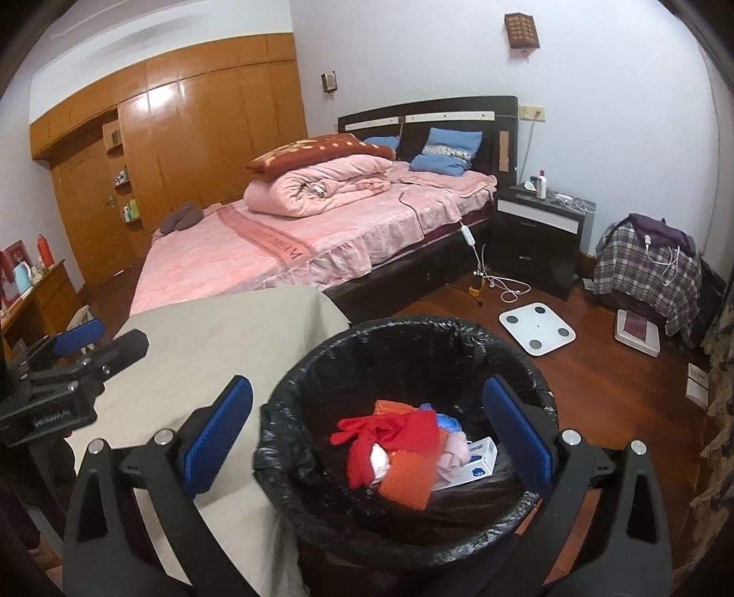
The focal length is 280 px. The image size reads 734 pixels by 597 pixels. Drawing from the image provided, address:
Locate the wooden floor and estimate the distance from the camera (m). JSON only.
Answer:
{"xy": [597, 381], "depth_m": 0.764}

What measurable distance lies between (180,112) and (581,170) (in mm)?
3694

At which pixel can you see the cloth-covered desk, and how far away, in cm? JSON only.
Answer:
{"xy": [216, 340], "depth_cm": 46.8}

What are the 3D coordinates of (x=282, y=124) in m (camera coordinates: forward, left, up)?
(2.906, 1.078, 2.215)

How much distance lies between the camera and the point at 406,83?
1.715 meters

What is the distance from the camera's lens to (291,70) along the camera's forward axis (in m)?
2.580

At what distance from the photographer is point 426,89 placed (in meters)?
1.612

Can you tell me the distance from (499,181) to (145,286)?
1.945 metres

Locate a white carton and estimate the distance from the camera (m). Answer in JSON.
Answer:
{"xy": [473, 459], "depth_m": 0.323}

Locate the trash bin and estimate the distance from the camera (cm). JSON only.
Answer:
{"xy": [404, 441], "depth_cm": 35.0}

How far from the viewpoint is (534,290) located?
4.272 ft

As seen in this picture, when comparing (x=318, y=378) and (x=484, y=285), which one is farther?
(x=484, y=285)

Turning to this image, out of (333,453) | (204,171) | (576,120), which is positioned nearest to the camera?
(333,453)

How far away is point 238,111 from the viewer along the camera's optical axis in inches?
98.43

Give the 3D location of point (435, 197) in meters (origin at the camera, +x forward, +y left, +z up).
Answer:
(1.294, -0.331, 0.511)

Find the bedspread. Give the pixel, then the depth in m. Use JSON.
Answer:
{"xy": [275, 244], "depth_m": 1.011}

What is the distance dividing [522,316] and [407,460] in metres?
1.040

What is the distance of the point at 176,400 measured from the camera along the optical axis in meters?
0.348

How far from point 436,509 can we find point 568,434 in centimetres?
28.0

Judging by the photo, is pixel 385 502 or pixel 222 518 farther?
pixel 385 502

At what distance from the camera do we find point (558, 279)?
1.176 m

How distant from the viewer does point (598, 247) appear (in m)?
1.027
